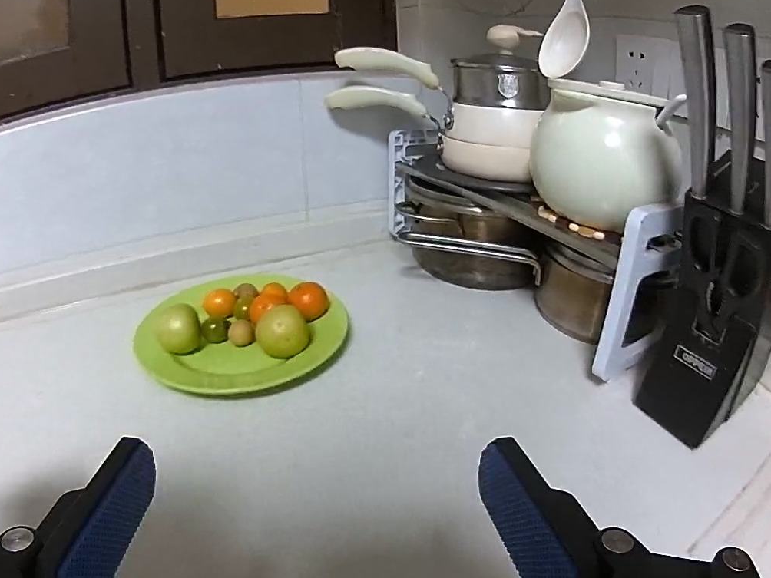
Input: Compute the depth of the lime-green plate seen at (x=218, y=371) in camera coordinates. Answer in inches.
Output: Estimated at 17.2 inches.
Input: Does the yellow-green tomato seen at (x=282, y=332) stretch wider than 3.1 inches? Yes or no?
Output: no
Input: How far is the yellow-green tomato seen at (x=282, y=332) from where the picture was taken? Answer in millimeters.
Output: Roughly 431 millimeters from the viewpoint.
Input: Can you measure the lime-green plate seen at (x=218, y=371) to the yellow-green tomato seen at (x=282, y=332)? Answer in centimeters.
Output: Just about 7.2 centimeters.
